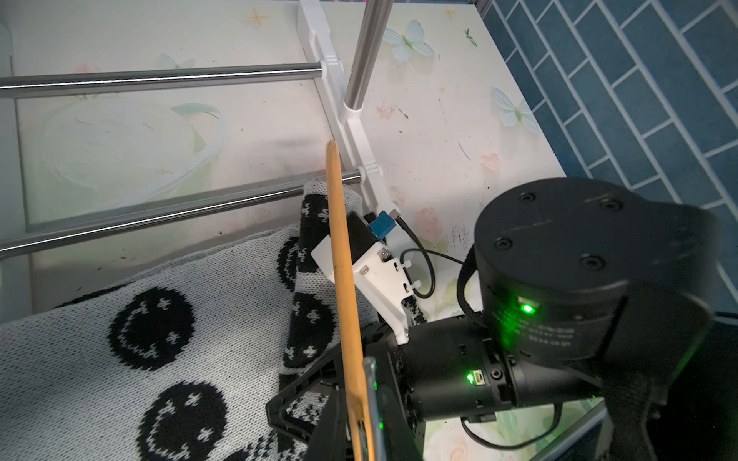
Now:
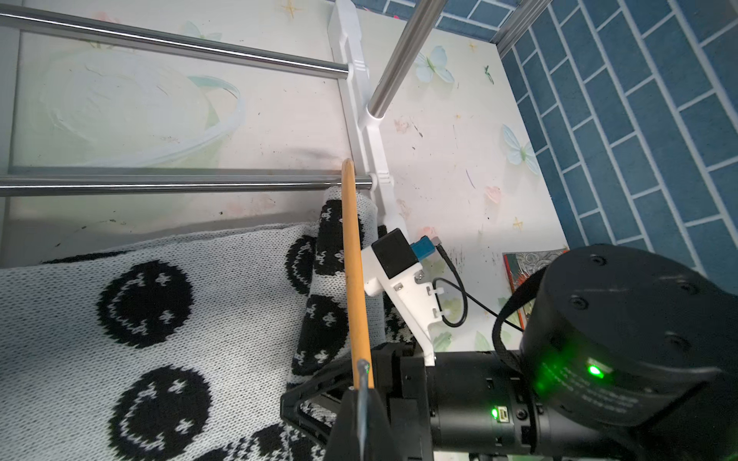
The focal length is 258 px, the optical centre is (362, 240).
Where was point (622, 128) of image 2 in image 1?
[621, 65]
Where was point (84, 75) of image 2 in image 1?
[76, 126]
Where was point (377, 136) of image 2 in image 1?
[359, 128]
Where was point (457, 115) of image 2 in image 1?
[442, 88]
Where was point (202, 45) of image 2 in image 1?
[177, 74]
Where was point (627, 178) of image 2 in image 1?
[634, 118]
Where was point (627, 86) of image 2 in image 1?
[621, 18]
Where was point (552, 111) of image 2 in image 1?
[544, 62]
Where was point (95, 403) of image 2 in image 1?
[122, 425]
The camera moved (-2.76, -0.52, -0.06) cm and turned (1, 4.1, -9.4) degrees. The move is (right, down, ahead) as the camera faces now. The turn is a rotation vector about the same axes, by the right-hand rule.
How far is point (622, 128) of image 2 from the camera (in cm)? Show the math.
In image 1: (621, 65)
Lens distortion: small, but non-square pixels can throw off triangulation
Depth by eye: about 44.1 cm
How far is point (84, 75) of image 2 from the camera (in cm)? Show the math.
In image 1: (76, 126)
Lens distortion: small, but non-square pixels can throw off triangulation
Depth by eye: about 26.5 cm
